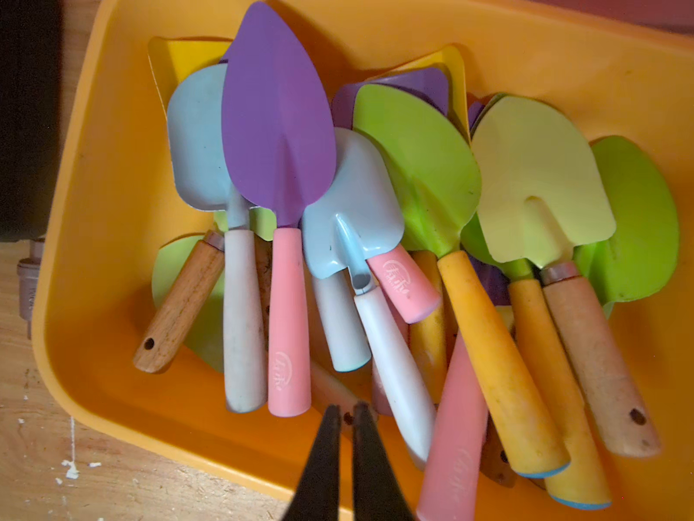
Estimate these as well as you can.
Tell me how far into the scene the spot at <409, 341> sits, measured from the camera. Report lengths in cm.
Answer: 18.1 centimetres.
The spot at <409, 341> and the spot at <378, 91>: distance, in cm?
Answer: 14.0 centimetres.
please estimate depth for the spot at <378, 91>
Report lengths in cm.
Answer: 16.9 centimetres.
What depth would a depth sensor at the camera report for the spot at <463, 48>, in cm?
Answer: 16.1 centimetres.
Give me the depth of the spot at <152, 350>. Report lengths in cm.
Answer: 17.4 centimetres.
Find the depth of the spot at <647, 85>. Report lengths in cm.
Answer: 14.7 centimetres.
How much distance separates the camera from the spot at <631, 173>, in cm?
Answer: 16.6 centimetres.
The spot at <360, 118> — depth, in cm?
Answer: 17.2 centimetres.
